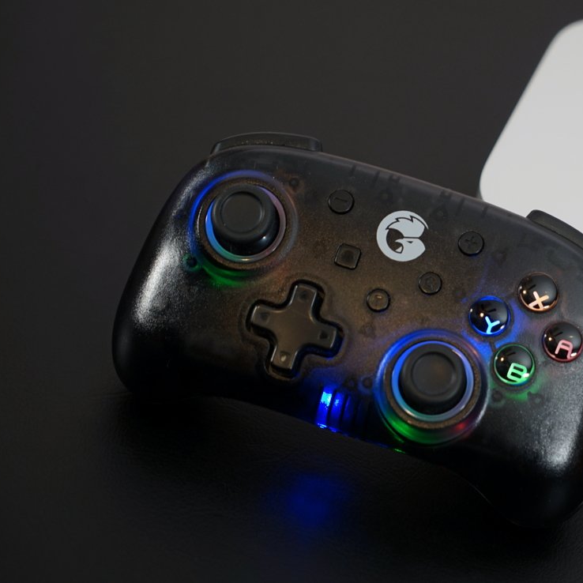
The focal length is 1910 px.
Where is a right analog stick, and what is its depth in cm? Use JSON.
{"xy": [433, 381], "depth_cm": 49.1}
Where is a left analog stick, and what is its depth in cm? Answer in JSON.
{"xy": [244, 221], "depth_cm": 50.4}
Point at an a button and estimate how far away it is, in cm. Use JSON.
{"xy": [268, 141], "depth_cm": 53.1}
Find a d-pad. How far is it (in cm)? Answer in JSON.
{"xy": [295, 329], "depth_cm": 49.8}
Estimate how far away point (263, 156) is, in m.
0.520
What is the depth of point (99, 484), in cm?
51.4
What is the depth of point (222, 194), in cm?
50.9
